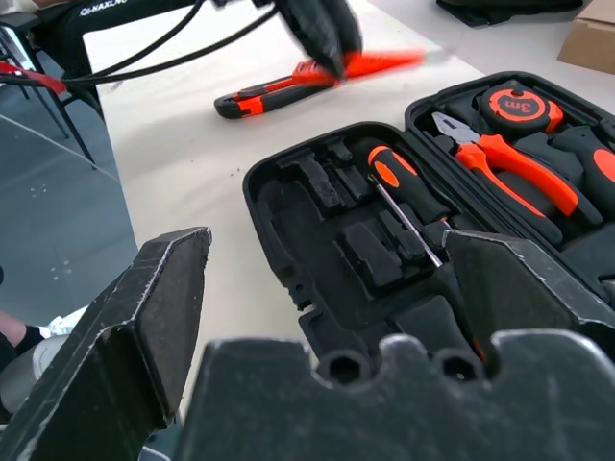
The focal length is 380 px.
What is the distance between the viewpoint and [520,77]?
0.342 meters

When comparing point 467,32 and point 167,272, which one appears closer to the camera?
point 167,272

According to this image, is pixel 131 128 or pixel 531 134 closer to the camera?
pixel 531 134

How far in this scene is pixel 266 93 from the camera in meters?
0.392

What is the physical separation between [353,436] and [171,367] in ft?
0.131

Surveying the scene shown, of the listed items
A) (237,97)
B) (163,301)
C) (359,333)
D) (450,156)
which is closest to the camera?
(163,301)

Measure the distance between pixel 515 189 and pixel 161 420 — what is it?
0.278 m

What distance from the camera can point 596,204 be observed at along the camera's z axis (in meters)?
0.256

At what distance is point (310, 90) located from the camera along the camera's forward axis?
0.404 m

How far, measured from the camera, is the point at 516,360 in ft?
0.163

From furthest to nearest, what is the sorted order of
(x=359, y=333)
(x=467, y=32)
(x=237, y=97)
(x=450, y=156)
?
(x=467, y=32) → (x=237, y=97) → (x=450, y=156) → (x=359, y=333)

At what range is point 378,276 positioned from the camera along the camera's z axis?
24.0 centimetres

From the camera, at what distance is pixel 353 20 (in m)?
0.246

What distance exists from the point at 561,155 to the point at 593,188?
35 millimetres

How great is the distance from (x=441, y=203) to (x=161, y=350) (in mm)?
242

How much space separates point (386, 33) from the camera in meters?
0.483

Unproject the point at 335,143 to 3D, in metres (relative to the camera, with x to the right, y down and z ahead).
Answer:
(0.026, -0.070, 0.315)

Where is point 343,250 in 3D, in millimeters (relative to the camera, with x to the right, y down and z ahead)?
(27, 15, 265)

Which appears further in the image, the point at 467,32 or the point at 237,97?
the point at 467,32

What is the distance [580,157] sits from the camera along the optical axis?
0.276 m

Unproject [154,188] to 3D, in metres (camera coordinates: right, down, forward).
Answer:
(-0.134, -0.036, 0.342)

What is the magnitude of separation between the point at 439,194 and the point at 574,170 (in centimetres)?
9.7

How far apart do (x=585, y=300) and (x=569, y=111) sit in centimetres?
32.3
